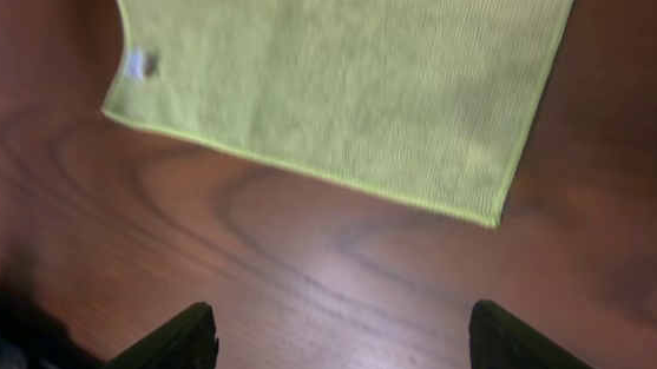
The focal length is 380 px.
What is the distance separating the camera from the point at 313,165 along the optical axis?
0.24 meters

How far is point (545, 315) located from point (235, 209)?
193 millimetres

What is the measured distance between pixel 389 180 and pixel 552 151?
0.270 ft

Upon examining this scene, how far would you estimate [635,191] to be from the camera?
0.17 meters

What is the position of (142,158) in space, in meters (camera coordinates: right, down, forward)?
(-0.146, -0.020, 0.303)

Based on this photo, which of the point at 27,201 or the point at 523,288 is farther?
the point at 27,201

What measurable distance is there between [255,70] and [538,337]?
0.766ft

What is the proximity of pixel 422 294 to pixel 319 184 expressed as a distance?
88 mm

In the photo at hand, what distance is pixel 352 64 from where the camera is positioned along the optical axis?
0.23 metres

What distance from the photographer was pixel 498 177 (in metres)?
0.19

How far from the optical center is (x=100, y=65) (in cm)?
32.8

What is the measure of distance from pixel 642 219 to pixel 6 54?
53.6 centimetres

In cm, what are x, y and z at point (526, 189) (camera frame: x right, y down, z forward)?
(9.8, 0.2, 18.5)

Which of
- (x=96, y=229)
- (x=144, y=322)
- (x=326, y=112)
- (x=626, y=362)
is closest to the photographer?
(x=626, y=362)

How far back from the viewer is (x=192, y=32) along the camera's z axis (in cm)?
28.3

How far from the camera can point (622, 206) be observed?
0.17m

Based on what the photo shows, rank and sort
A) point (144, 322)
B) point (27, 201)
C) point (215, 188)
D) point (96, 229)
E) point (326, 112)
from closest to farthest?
1. point (326, 112)
2. point (215, 188)
3. point (144, 322)
4. point (96, 229)
5. point (27, 201)

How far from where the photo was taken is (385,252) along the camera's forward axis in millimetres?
216

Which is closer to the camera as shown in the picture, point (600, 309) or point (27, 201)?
point (600, 309)

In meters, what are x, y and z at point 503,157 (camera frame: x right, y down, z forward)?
(0.088, -0.014, 0.190)

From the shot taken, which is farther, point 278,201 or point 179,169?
point 179,169

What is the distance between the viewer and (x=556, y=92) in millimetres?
181

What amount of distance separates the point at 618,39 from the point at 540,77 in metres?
0.04
